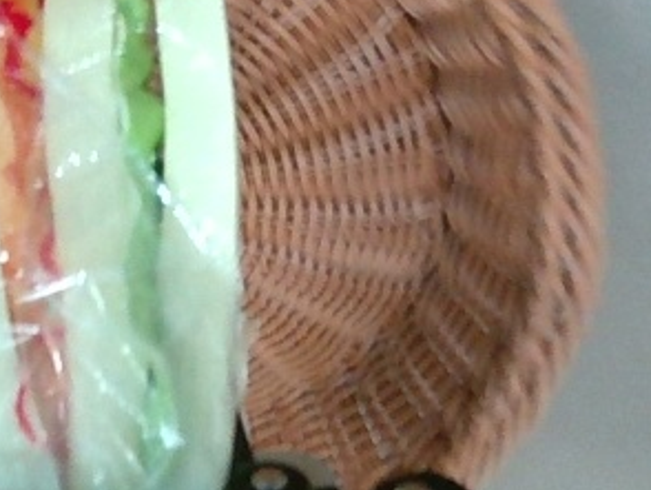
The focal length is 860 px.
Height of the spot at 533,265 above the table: 5.3 cm
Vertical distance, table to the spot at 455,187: 2.0 cm
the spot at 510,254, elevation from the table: 4.5 cm
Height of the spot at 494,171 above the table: 3.5 cm
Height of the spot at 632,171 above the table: 0.0 cm
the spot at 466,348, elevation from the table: 4.2 cm
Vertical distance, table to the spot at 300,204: 1.8 cm
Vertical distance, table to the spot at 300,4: 1.6 cm
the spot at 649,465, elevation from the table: 0.0 cm
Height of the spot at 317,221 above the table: 1.7 cm
